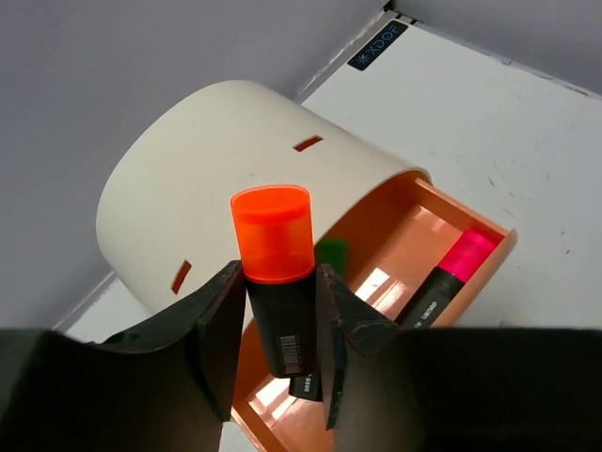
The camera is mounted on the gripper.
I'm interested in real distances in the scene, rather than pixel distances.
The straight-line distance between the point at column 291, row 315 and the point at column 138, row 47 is 37.6 cm.
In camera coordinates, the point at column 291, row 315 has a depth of 14.9 cm.
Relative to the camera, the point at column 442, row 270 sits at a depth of 22.7 cm.
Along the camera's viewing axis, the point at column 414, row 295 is 23.5 cm out.
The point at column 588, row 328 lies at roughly 35.5 cm from the camera.
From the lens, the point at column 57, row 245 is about 47.1 cm away.
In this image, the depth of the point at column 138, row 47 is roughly 39.5 cm.
